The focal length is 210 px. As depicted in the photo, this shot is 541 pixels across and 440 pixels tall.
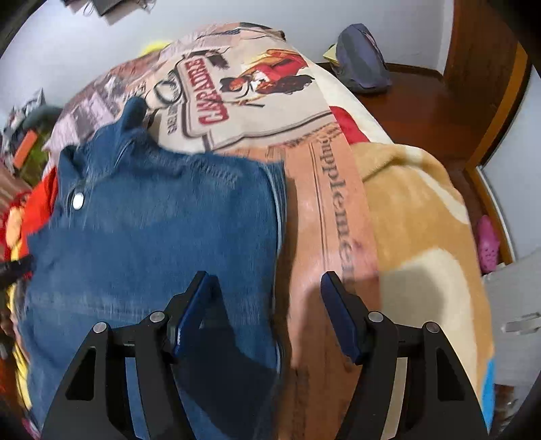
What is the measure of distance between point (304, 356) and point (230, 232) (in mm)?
95

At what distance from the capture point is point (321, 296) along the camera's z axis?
0.382 ft

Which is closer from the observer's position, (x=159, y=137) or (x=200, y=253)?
(x=200, y=253)

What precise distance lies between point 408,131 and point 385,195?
1012mm

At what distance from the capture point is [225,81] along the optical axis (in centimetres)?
30.7

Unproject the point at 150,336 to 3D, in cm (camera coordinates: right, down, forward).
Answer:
(-4.2, 4.2, 6.1)

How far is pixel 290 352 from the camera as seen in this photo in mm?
107

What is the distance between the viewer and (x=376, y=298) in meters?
0.102

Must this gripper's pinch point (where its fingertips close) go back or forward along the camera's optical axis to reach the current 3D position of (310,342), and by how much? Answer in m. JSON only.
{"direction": "back", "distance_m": 0.024}

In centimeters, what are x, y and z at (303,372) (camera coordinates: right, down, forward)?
(2.3, 8.7, 9.8)

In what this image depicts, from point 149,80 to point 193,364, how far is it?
53.3 cm

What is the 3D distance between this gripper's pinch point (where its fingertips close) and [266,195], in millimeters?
61

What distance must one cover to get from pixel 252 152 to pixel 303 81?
0.192 meters

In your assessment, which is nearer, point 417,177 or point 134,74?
point 417,177

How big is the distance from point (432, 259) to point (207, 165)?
19.2cm

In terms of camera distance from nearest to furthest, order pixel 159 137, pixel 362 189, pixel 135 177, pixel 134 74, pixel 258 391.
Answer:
1. pixel 258 391
2. pixel 362 189
3. pixel 135 177
4. pixel 159 137
5. pixel 134 74

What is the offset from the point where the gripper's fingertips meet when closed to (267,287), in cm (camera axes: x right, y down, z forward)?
(0.1, 0.3, -0.6)

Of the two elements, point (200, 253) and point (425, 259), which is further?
point (200, 253)

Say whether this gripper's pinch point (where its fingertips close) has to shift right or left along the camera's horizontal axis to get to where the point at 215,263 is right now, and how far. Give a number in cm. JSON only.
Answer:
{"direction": "left", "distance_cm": 3.3}

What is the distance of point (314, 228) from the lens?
13.7cm

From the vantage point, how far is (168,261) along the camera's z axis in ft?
0.466

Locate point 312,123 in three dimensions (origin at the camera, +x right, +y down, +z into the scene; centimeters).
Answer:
(5.3, -10.8, 20.2)

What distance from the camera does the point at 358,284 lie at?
0.361 feet

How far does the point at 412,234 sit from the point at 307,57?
1424 millimetres

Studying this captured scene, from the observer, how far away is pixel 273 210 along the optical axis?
0.469 ft

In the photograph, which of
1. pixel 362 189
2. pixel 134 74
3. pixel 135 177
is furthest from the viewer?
pixel 134 74

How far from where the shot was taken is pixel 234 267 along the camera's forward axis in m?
0.131
